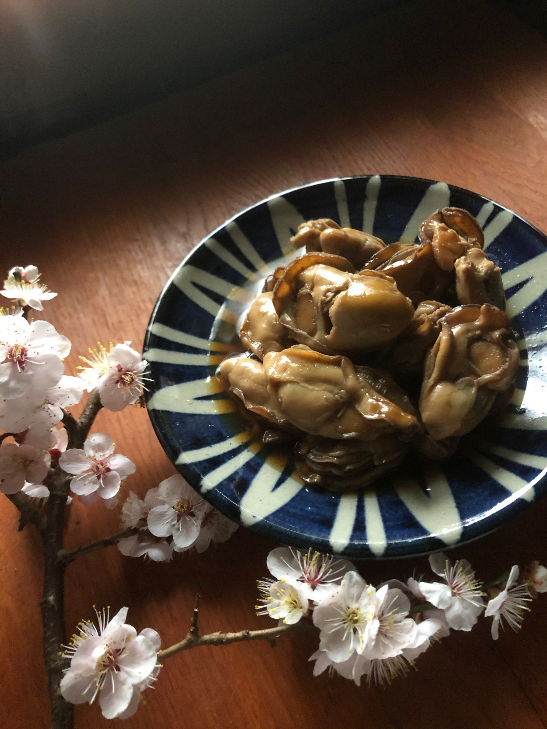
the oyster meat at x=340, y=305 width (real) = 34 millimeters
the blossom cluster at x=172, y=522 physical width = 44 millimeters
the pile of oysters width, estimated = 104 millimeters
